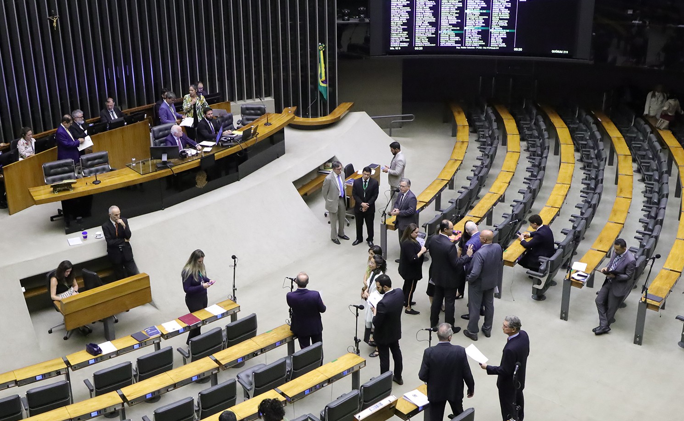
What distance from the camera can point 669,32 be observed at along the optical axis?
599 inches

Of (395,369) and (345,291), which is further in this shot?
(345,291)

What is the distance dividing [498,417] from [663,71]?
1125cm

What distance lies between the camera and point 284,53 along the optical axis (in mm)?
15785

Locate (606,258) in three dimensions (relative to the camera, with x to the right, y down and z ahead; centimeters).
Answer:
(355, 65, 1042)

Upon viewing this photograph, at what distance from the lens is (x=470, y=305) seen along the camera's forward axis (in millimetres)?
8454

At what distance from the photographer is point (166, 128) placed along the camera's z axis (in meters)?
11.9

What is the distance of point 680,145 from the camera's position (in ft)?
45.5

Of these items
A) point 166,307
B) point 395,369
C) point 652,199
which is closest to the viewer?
point 395,369

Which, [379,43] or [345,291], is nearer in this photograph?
[345,291]

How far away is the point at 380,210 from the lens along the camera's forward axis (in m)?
12.3

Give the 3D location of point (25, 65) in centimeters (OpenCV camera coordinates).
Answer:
(-515, -235, 1261)

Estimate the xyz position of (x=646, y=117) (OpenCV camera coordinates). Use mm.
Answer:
(6126, -1871, 15656)

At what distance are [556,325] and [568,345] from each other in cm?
46

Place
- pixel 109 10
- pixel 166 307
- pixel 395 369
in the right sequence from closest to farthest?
pixel 395 369 < pixel 166 307 < pixel 109 10

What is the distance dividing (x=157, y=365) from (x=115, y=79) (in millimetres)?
7726

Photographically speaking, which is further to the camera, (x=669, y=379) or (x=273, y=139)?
(x=273, y=139)

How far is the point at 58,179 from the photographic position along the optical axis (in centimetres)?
983

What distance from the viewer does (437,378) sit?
21.1ft

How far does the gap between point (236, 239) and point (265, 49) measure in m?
6.26

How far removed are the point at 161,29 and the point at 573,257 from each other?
848 cm

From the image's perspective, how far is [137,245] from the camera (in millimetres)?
9645

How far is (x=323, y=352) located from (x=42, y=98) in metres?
7.49
